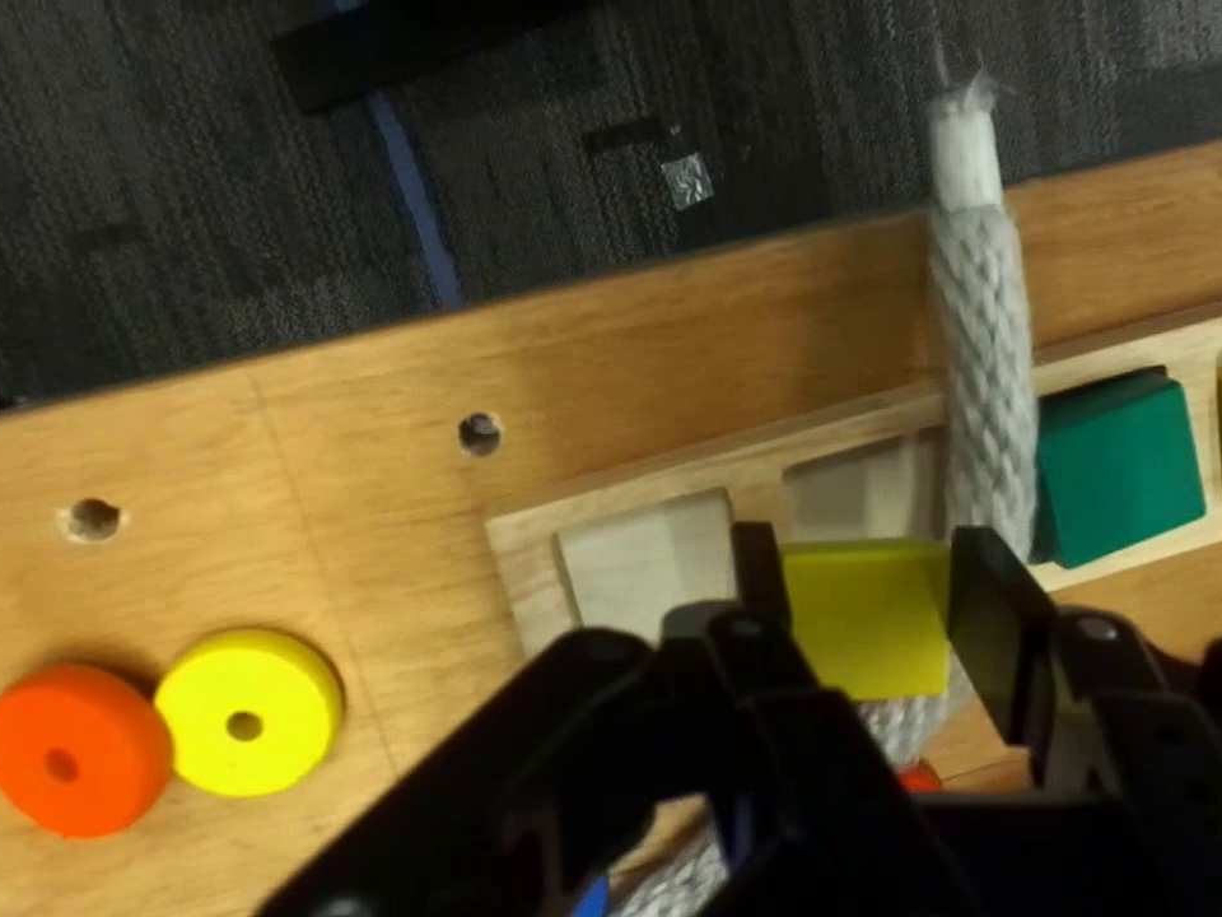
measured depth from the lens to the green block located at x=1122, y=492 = 198mm.
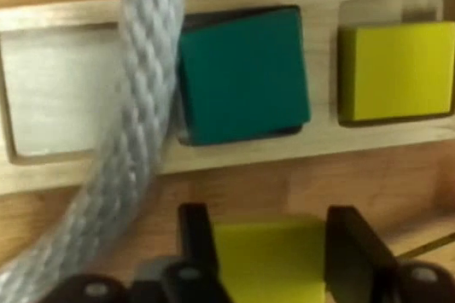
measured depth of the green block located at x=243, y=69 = 173mm.
